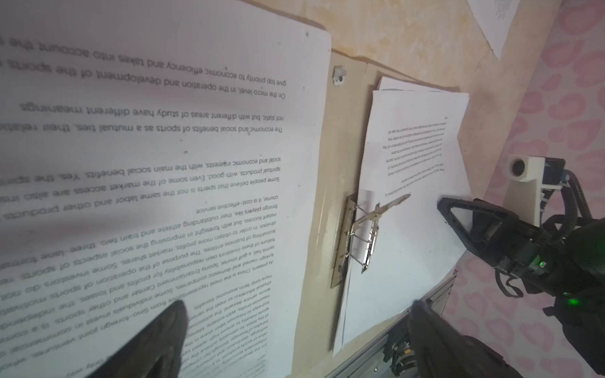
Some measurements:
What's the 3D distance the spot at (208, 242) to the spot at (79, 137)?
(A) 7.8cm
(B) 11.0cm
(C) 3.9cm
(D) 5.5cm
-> A
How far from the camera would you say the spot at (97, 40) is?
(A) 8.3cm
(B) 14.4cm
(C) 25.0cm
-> A
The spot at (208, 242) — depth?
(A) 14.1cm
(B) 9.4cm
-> A
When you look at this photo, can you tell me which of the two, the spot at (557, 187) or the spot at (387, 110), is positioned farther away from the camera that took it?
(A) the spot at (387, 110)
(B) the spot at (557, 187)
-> B
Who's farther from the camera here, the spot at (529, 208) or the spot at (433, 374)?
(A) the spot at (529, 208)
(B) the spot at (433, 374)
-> A
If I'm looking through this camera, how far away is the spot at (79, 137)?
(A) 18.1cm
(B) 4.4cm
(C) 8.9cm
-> C
